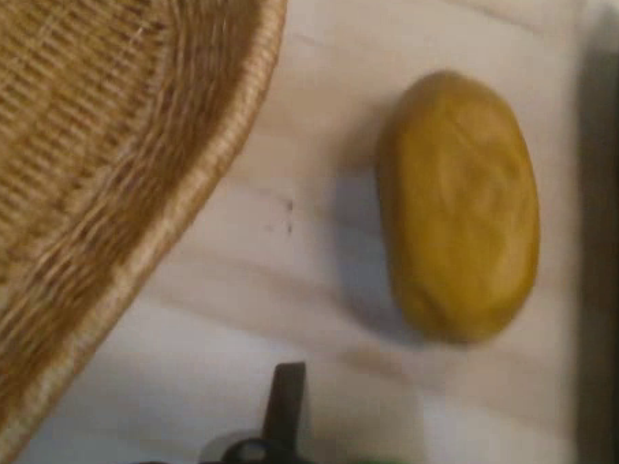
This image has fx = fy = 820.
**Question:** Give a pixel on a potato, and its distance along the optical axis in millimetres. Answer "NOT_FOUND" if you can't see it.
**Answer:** column 461, row 205, 256 mm

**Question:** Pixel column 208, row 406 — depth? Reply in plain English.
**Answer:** In camera coordinates, pixel column 208, row 406 has a depth of 289 mm.

